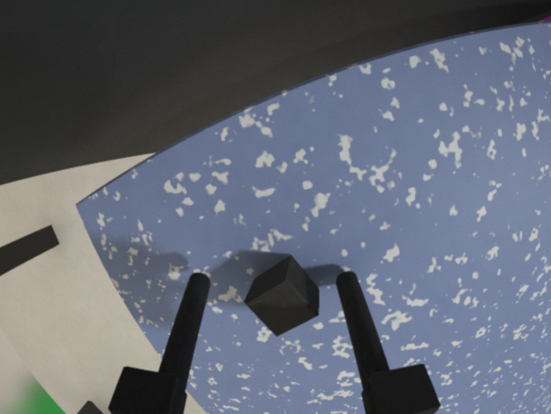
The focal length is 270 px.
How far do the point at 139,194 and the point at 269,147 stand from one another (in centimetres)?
8.1

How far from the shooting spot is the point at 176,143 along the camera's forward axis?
5.33 inches

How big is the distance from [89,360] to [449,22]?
270.3cm

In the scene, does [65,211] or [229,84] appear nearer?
[229,84]

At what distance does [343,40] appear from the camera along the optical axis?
0.162 metres

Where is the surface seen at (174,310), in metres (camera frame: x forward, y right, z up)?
(0.165, -0.067, -0.069)

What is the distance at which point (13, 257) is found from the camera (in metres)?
1.011

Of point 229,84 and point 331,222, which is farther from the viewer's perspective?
point 229,84

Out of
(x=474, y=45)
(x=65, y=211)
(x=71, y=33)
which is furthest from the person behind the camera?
(x=65, y=211)

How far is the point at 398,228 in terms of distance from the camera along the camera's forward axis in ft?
0.422

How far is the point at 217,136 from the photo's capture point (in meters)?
0.131

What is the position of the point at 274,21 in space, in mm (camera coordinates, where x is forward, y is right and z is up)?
(104, 0, 83)

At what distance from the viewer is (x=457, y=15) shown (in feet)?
0.486

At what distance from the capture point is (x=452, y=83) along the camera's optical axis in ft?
0.347

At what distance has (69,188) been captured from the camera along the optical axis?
1.248 m

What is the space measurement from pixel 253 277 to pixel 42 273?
2.266 meters

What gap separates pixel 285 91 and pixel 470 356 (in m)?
0.213
